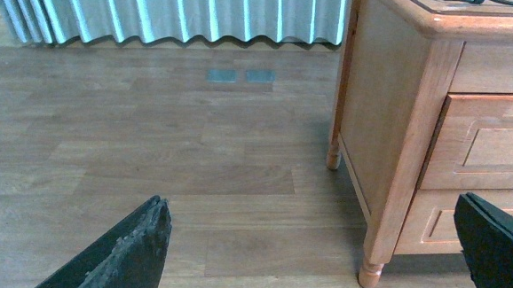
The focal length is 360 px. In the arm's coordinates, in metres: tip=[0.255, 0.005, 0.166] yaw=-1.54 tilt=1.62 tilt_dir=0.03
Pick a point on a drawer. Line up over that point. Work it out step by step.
Drawer: at (497, 142)
Going straight down, the gripper lands: below the image
Offset right in the image ≈ 0.278 m
Offset up in the image ≈ 0.309 m
Image right, in the arm's axes = (cos(yaw), sin(yaw)) = (cos(-1.54), sin(-1.54)) = (0.031, -1.000)
Image up, in the arm's axes = (-sin(yaw), cos(yaw)) = (1.000, 0.031)
Move = offset right · image right + offset up · image up = 0.278 · (0.031, -1.000) + 0.309 · (1.000, 0.031) = (0.318, -0.268) m
Target = tip + move = (0.255, 0.005) + (0.318, -0.268) = (0.573, -0.263) m
Distance to move = √(0.318² + (-0.268)²) = 0.416 m
Lined up already (within 0.02 m)? 0.416 ≥ 0.02, so no
